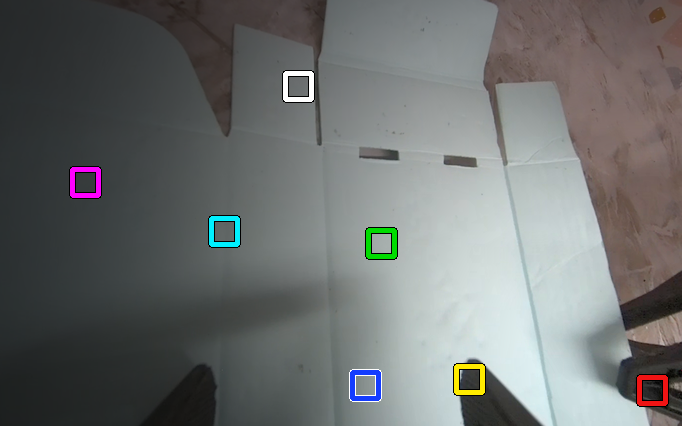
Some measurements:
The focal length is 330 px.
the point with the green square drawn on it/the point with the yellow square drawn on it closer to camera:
point with the yellow square drawn on it
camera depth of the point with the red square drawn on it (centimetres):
14.5
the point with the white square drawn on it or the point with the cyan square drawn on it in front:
point with the cyan square drawn on it
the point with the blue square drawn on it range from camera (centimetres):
12.9
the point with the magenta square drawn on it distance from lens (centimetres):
9.7
